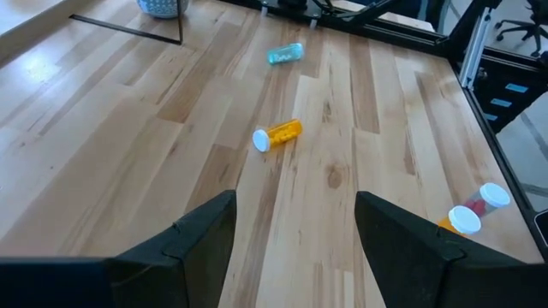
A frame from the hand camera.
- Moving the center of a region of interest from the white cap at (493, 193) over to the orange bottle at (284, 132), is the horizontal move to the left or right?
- left
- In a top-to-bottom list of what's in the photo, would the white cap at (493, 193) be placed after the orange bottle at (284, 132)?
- yes
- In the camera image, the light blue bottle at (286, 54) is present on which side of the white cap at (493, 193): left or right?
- left
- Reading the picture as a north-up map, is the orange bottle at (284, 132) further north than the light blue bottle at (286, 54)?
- no
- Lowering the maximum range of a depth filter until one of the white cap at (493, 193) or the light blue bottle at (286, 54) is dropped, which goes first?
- the light blue bottle
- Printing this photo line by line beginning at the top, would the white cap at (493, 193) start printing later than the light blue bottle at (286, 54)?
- yes
